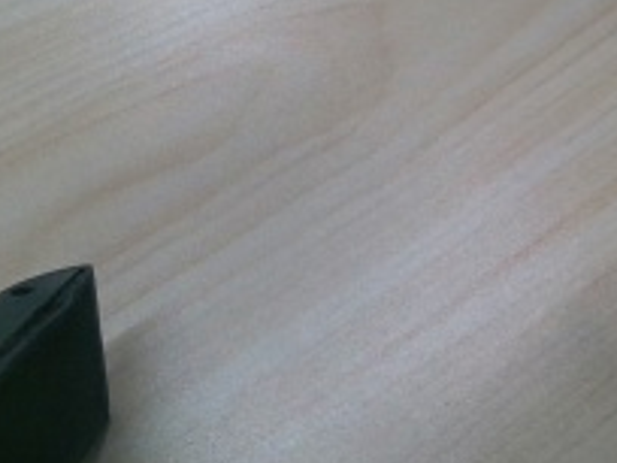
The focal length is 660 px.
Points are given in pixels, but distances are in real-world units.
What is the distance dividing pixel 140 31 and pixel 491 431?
0.108 metres

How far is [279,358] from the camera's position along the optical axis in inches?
4.20

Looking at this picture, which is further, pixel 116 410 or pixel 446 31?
pixel 446 31

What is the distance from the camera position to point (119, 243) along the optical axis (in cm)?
11.8

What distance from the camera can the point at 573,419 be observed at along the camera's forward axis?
101 mm

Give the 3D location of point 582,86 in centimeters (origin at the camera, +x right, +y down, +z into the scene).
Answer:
(5.6, -3.0, 13.5)

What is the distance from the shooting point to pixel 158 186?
0.124 metres

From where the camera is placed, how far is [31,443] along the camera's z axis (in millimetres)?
71

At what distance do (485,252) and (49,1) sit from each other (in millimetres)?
110

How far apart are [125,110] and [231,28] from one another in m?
0.030

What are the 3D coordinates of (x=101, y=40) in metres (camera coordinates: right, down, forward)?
(-0.044, -0.041, 0.143)

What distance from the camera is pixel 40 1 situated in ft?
0.488

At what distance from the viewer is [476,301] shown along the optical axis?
0.365 ft

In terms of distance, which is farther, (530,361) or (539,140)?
(539,140)

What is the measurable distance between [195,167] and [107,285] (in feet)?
0.092

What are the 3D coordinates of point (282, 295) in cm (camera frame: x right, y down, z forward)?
(-0.4, 1.1, 11.2)

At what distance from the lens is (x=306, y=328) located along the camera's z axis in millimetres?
109

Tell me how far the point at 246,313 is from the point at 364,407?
2.5 cm

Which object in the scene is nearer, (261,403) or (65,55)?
(261,403)

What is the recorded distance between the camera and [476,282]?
11.3 cm

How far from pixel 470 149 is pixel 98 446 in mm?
85
